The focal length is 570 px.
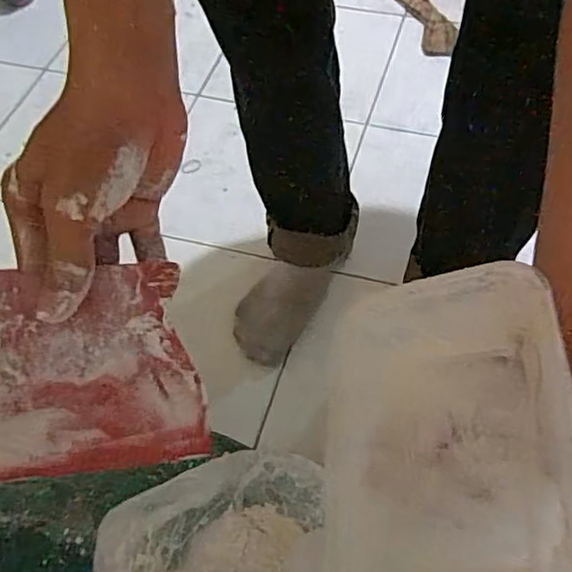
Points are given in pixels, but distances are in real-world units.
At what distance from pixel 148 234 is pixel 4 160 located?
85.1cm

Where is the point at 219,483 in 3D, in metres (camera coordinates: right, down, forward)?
(-0.040, 0.119, 0.335)

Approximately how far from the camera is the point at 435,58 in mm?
1057

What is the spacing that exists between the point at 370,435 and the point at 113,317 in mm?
154

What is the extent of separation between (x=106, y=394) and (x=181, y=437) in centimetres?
4.6

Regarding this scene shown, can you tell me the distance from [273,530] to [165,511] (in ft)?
0.272

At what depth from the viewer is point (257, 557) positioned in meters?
0.348

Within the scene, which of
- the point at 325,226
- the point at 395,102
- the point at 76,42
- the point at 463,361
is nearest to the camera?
the point at 76,42

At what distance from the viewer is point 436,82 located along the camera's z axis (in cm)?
105.1

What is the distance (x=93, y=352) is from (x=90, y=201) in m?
0.080

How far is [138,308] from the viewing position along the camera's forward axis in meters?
0.308

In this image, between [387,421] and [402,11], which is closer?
[387,421]

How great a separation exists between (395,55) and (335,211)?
0.547 meters

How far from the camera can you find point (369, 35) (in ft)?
3.837

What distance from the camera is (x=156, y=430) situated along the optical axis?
305 mm

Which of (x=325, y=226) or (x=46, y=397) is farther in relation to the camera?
(x=325, y=226)

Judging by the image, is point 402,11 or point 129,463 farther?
point 402,11

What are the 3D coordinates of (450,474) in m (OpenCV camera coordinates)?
(0.087, 0.099, 0.289)

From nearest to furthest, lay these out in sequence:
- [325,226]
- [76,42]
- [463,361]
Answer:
1. [76,42]
2. [463,361]
3. [325,226]

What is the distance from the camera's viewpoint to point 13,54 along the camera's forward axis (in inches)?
48.14

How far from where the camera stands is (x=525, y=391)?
0.289 m

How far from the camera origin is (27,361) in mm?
294

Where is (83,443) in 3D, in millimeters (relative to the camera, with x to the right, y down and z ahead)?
(-106, 83, 298)
